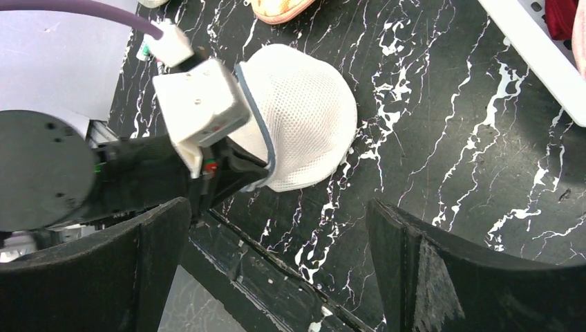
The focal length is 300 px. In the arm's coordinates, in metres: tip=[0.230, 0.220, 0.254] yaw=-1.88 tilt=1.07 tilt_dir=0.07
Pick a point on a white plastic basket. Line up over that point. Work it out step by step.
White plastic basket: at (544, 52)
Where the gripper would land: (395, 196)
Gap right in the image ≈ 0.127 m
Gap up in the image ≈ 0.099 m
Image right, in the arm's axes = (cos(yaw), sin(yaw)) = (cos(-1.88), sin(-1.88)) = (-0.304, -0.953)
Image up, in the arm's axes = (-sin(yaw), cos(yaw)) = (0.953, -0.304)
Move = gap right · image right + gap up · image up = 0.127 · (-0.304, -0.953) + 0.099 · (0.953, -0.304) = (0.056, -0.151) m
Target = tip + move = (0.230, 0.220) + (0.056, -0.151) = (0.286, 0.069) m
Distance to move = √(0.056² + (-0.151)²) = 0.161 m
Lined up already (within 0.02 m)? 0.161 ≥ 0.02, so no
